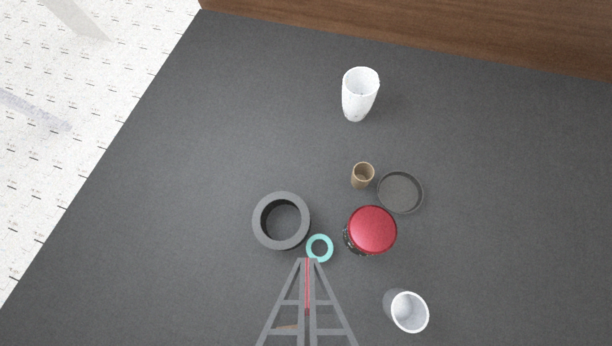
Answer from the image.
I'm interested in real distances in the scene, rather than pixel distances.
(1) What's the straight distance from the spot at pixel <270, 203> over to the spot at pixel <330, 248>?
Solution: 13.9 centimeters.
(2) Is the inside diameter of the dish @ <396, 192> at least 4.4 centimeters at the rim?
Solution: Yes.
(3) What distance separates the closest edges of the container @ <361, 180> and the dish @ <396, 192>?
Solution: 1.8 centimeters.
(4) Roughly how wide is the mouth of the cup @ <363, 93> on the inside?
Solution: 6.6 centimeters.
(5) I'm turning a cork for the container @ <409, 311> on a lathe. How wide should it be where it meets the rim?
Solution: 4.8 centimeters.
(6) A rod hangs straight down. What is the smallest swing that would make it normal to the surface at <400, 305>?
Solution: 0°.
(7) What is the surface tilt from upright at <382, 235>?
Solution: 90°.
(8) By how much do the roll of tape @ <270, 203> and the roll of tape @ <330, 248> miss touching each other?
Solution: 0.6 centimeters.
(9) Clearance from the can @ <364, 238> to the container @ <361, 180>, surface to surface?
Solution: 5.2 centimeters.
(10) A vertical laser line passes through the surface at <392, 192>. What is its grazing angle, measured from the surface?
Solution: 90°.
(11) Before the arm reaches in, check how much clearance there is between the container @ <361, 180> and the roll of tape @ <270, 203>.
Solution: 10.2 centimeters.
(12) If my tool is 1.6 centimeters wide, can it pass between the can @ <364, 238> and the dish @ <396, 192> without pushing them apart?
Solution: Yes.
